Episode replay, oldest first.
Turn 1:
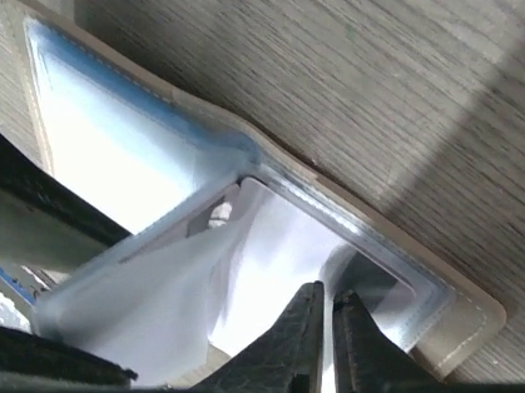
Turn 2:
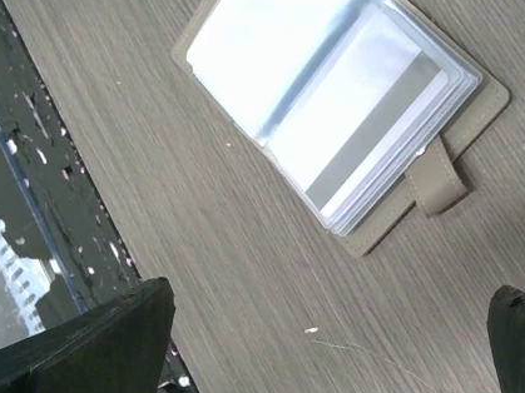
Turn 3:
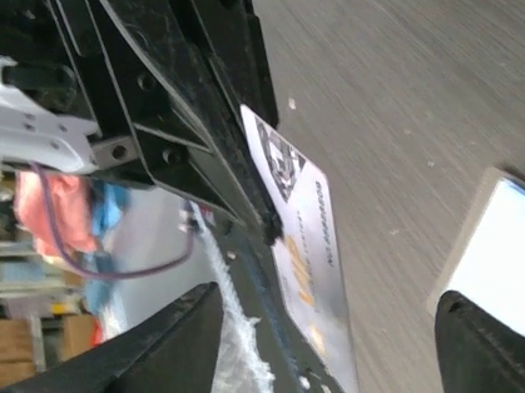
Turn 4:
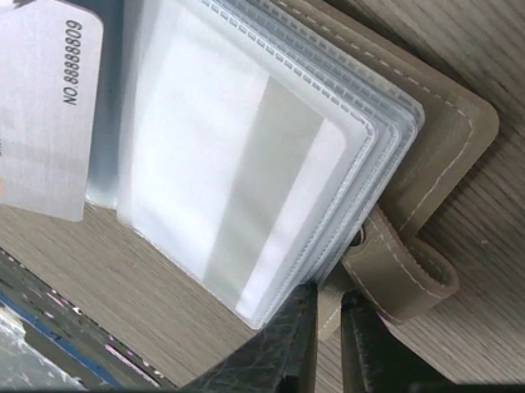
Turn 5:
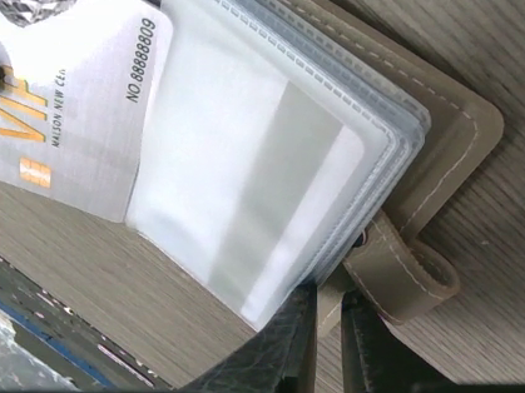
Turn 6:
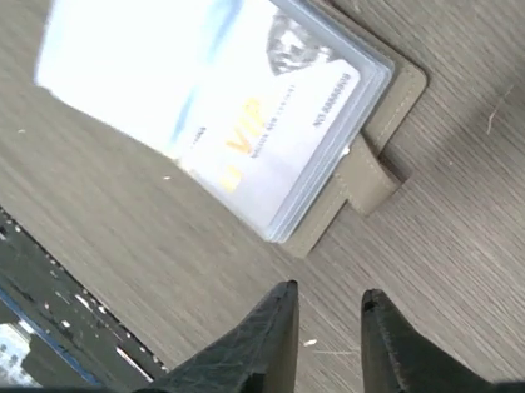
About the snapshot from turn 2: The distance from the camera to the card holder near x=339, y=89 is 253 millimeters.
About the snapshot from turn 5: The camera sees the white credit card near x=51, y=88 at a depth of 134 millimeters.
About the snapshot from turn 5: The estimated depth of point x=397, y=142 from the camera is 93 millimeters.
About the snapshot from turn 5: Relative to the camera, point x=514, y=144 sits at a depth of 96 millimeters.
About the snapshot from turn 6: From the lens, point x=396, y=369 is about 83 millimeters away.
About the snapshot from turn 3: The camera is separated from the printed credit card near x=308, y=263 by 154 millimeters.
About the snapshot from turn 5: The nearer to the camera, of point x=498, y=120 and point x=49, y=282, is point x=498, y=120.
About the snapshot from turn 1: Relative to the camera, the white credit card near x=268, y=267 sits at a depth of 165 millimeters.
